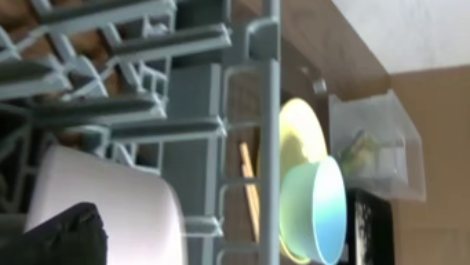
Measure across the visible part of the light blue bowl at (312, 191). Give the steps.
Actual size ~ 10.1 cm
Opposite edges: (313, 163), (313, 261)
Apparent size = 261 - 163 = 98 px
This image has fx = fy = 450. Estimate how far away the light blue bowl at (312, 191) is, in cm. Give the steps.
Depth = focal length * actual size / apparent size = 450 * 10.1 / 98 = 46.4 cm
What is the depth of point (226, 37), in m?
0.258
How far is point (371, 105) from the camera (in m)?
0.676
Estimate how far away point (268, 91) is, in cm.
29.6
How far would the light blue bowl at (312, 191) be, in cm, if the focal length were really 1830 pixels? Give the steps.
Depth = focal length * actual size / apparent size = 1830 * 10.1 / 98 = 188.6 cm
